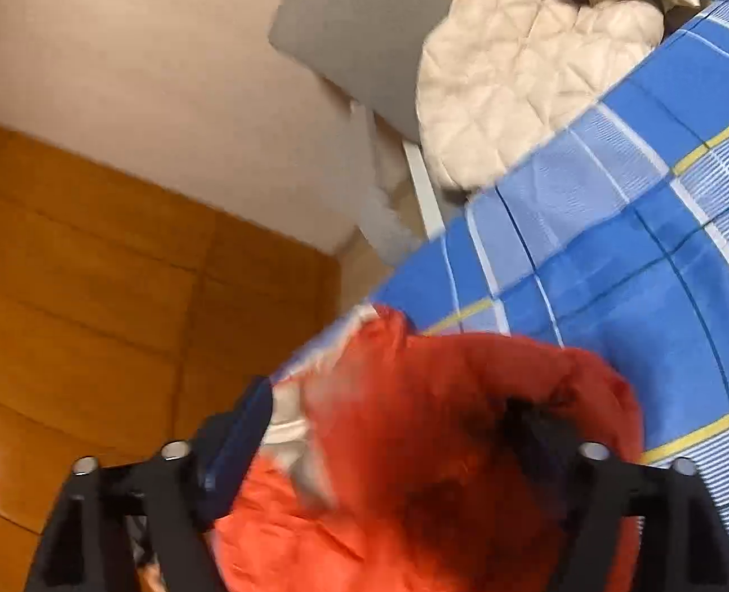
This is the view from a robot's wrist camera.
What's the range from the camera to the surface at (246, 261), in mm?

about 1529 mm

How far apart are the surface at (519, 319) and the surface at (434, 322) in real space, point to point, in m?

about 0.095 m

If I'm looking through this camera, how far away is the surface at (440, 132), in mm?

about 560 mm

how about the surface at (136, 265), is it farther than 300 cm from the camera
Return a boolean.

false

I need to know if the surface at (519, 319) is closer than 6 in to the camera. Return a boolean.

false

